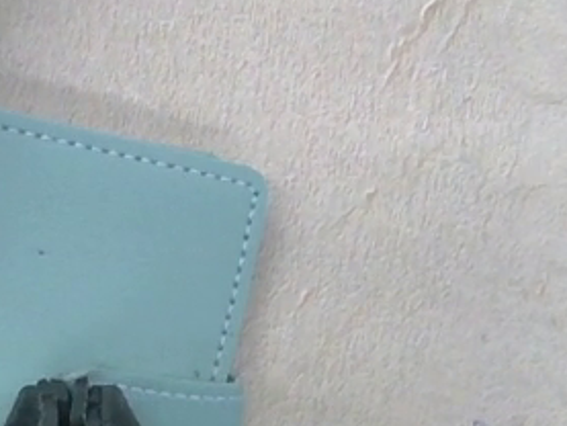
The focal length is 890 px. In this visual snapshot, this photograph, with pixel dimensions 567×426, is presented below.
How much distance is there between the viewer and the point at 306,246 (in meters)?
0.185

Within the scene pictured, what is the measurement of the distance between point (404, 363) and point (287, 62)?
6.5 cm

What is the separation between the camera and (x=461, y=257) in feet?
0.633

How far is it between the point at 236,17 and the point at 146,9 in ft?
0.060

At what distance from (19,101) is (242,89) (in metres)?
0.045

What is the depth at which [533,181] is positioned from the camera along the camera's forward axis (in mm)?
197

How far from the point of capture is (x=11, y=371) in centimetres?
15.1

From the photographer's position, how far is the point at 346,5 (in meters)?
0.188

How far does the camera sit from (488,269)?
19.4 cm

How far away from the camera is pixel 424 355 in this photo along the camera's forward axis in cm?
19.1

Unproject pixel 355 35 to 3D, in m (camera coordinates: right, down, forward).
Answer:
(0.013, -0.036, 0.189)

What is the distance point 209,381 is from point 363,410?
34 mm

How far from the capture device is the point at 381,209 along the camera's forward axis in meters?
0.189

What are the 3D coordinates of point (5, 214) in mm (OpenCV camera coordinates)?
(-50, 0, 154)

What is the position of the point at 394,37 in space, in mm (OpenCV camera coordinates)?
(21, -36, 191)

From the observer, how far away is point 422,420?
190 mm
